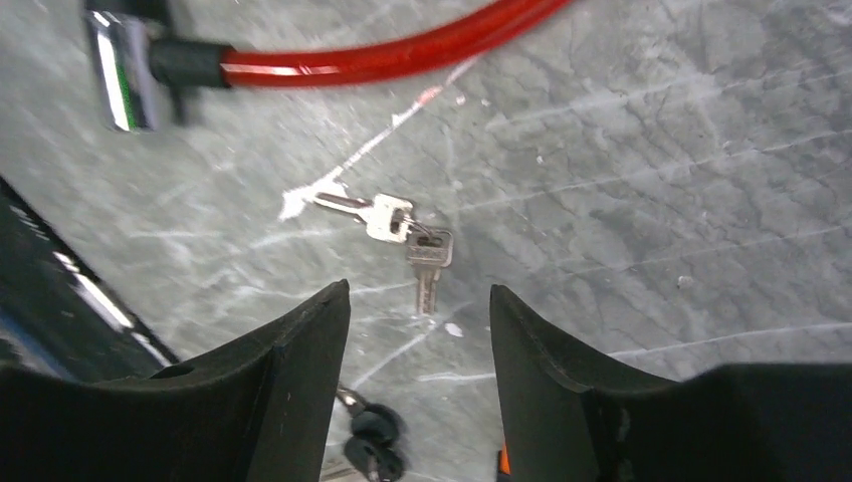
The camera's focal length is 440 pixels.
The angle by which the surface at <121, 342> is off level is 1 degree.
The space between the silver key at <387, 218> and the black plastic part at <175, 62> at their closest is 2.0 inches.
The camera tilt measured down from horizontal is 67 degrees.
